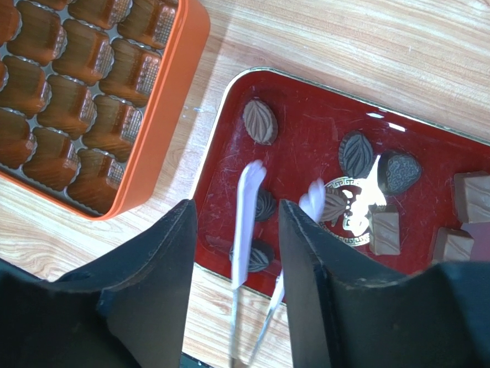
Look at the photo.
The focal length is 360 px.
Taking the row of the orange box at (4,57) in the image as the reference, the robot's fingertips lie below it.
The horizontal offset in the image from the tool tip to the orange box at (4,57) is 18 cm to the left.
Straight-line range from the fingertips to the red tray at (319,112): 15 cm.
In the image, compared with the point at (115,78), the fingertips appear lower.
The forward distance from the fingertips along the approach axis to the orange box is 16 cm.
